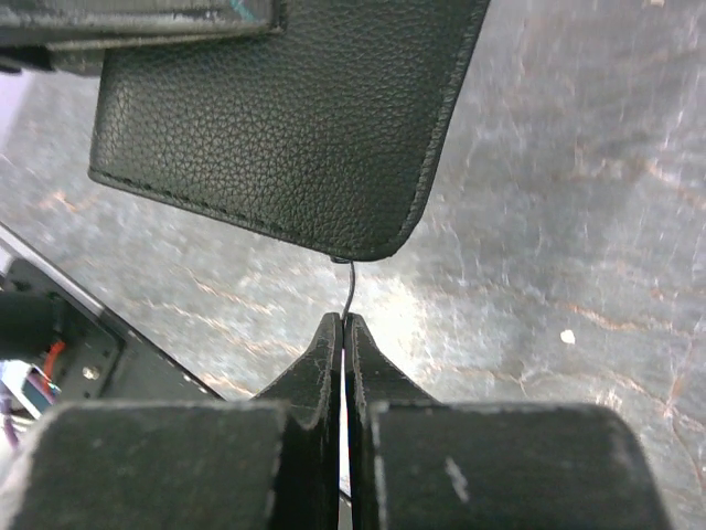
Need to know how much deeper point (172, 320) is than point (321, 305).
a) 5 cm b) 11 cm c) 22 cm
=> a
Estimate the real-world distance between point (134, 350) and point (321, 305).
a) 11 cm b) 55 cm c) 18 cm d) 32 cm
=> c
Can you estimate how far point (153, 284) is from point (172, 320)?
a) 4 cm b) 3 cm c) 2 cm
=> a
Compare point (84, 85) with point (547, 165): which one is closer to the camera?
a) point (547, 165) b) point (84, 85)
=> a
